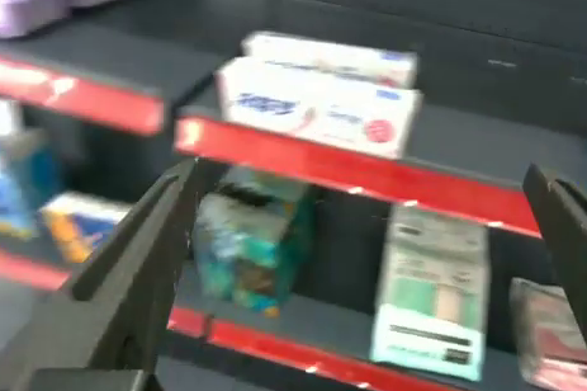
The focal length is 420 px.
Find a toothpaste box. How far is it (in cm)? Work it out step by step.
Position in the image: (349, 114)
Opposite edges: (308, 138), (321, 73)
Size in the image = sqrt((321 - 308)**2 + (138 - 73)**2) = 66 px
Physical size ~ 6.7 cm
Depth = focal length * physical size / size in the image = 420 * 6.7 / 66 = 42.6 cm
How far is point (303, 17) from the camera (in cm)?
65.7
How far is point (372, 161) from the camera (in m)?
0.430
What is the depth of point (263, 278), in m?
0.653
